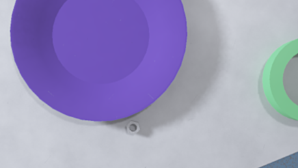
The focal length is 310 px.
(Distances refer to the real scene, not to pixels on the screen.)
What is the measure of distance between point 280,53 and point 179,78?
0.428 ft

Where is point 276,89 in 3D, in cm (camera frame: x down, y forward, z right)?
(0.7, 39.0, 15.9)

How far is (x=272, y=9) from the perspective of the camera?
41.7cm

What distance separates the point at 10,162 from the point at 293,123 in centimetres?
38.2

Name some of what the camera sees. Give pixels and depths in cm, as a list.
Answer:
- plate (98, 43): 41.1 cm
- nut (131, 130): 40.4 cm

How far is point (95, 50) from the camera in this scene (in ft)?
1.348

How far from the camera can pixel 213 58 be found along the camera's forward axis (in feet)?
1.361

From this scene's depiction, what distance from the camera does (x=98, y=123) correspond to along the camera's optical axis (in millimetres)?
413

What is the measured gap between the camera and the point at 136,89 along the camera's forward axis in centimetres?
40.2

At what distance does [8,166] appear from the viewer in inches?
16.19

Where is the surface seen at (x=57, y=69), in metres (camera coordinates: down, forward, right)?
(-0.018, 0.407, -0.120)

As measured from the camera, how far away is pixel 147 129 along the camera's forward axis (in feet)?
1.354

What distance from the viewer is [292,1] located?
16.41 inches
